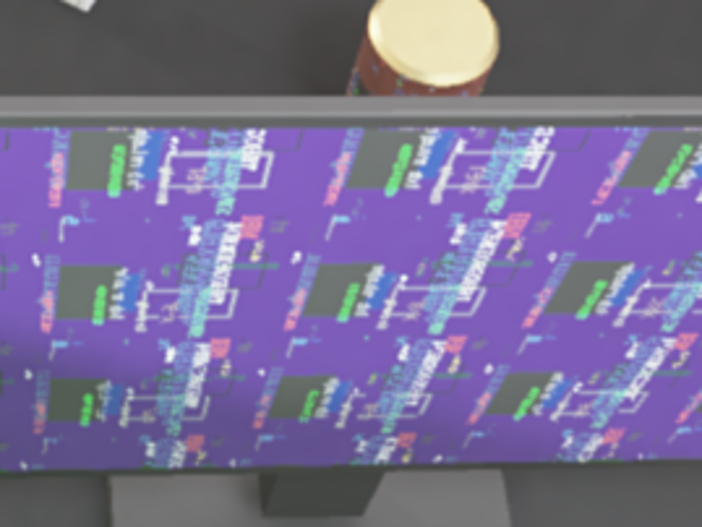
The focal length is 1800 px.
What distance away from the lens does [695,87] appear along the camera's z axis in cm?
118.3

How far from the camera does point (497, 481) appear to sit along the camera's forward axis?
3.315 feet

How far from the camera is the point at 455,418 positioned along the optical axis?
0.855m

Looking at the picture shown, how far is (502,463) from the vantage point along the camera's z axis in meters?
0.911
